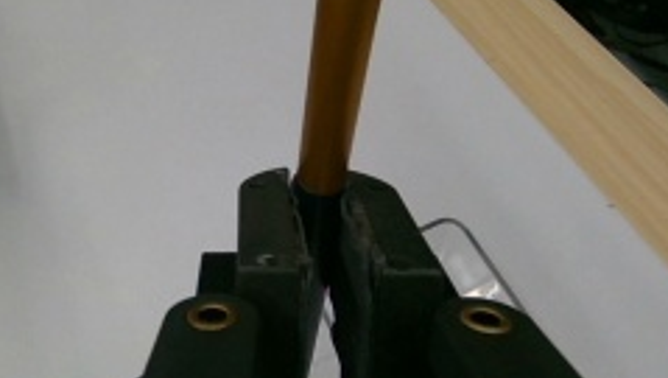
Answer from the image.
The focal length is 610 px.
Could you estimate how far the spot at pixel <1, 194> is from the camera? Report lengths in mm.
~341 mm
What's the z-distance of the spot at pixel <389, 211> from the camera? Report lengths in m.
~0.093 m
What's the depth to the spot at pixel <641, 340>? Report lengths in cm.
~31.9 cm
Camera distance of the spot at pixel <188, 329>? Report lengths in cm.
~6.8 cm
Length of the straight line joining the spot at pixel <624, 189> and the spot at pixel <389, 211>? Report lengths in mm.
~341 mm
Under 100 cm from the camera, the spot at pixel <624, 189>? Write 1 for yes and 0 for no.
1
